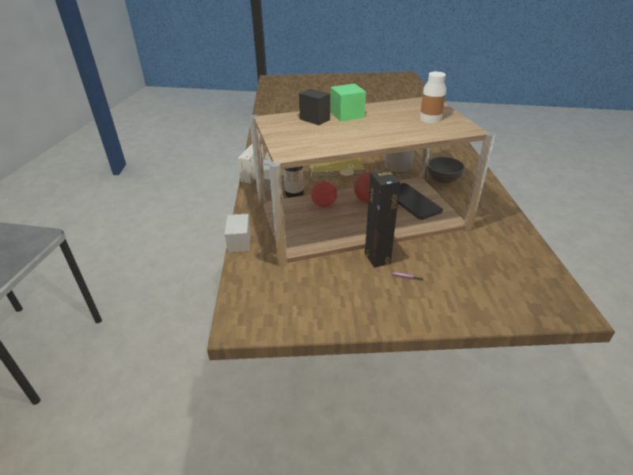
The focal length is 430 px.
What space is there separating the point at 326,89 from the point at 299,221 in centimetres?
92.4

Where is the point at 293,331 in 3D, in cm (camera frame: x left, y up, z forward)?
(3.8, -15.6, 72.3)

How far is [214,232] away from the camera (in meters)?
2.323

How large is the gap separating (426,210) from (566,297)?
32.8 cm

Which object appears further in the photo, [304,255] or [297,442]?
[297,442]

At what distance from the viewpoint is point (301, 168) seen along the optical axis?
40.27 inches

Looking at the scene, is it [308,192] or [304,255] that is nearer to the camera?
[304,255]

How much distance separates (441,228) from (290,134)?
1.236ft

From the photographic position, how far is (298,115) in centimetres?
90.2

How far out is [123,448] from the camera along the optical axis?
4.563 feet

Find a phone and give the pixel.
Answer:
(417, 203)

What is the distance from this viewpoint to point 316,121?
0.855 m

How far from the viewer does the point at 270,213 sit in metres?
0.986

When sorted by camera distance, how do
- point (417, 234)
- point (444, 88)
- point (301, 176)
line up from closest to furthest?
point (444, 88)
point (417, 234)
point (301, 176)

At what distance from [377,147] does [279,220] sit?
0.219 metres

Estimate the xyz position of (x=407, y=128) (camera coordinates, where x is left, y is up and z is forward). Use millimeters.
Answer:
(-177, 210, 840)

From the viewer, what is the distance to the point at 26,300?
193.1 cm

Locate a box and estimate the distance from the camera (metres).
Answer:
[381, 217], 0.778 metres

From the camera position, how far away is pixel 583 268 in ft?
6.734

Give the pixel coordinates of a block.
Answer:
(237, 233)

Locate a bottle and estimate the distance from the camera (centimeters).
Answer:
(434,98), 83.1 centimeters
